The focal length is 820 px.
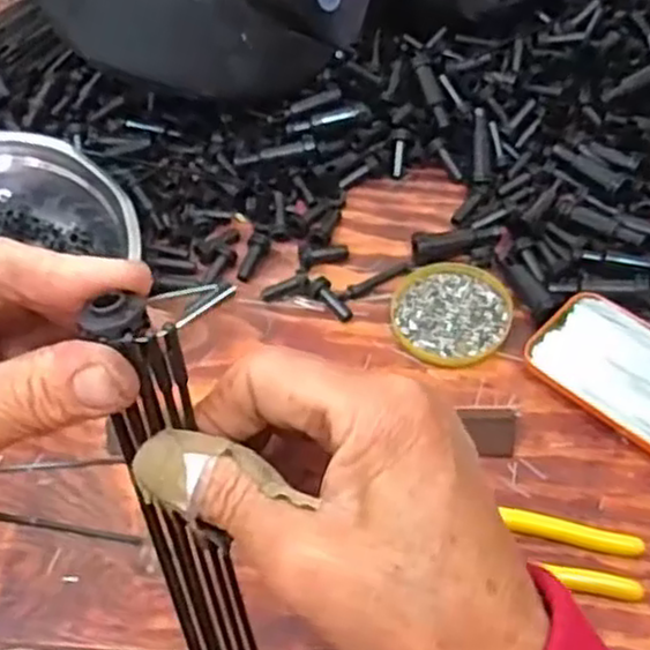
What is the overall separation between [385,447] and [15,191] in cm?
52.8

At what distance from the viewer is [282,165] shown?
67.4 centimetres

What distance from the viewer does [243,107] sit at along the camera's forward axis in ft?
2.340

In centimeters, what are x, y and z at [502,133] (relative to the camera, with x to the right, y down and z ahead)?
(14.6, -15.6, 68.2)

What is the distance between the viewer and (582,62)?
706 mm

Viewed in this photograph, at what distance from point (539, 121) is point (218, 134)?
0.873 feet

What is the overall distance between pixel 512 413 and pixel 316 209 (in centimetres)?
23.6

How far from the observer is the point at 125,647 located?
478mm

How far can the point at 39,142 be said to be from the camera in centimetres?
61.1

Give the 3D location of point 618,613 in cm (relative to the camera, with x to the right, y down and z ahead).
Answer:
(16.7, 16.5, 46.5)

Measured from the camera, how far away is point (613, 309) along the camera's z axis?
22.52 inches

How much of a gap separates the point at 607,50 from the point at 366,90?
204mm

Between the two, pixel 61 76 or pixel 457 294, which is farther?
pixel 61 76

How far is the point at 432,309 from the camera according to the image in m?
0.596

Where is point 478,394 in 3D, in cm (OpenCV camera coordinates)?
(10.4, 4.7, 55.5)

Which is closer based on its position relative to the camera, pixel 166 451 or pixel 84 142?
pixel 166 451

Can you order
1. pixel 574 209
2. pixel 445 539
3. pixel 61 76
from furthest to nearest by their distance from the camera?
pixel 61 76, pixel 574 209, pixel 445 539

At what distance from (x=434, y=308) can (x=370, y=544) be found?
15.52 inches

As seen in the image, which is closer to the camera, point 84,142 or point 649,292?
point 649,292

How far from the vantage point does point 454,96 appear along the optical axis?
2.260 feet

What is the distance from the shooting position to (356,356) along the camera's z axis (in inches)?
22.98

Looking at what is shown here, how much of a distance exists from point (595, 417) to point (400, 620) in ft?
1.214

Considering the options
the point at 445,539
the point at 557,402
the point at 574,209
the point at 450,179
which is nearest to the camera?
the point at 445,539
